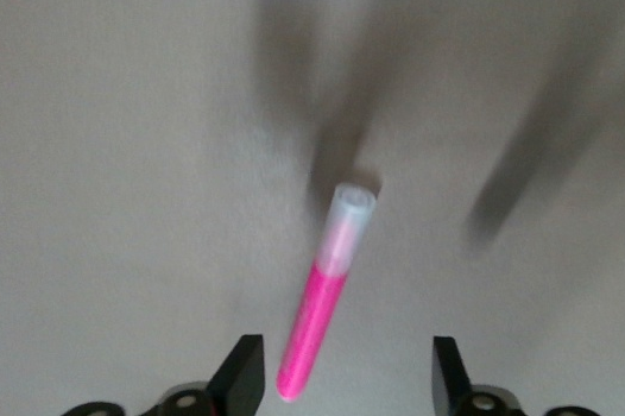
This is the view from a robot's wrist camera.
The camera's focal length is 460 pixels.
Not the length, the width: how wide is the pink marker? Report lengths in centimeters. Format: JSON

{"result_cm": 1.4}

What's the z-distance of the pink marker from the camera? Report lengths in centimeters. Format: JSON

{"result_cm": 16.5}

